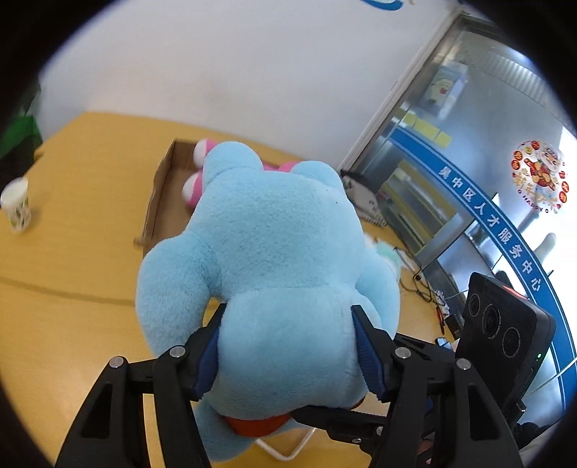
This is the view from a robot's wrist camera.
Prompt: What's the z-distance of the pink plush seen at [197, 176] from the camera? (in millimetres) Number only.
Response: 339

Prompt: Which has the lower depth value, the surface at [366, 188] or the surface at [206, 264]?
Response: surface at [206, 264]

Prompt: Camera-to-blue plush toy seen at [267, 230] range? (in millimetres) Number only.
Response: 101

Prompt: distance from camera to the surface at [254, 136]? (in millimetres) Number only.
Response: 824

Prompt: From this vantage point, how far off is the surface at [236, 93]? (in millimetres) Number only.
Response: 655

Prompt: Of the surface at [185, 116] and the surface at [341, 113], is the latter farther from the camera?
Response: Yes

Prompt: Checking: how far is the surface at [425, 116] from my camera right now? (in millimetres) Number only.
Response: 769

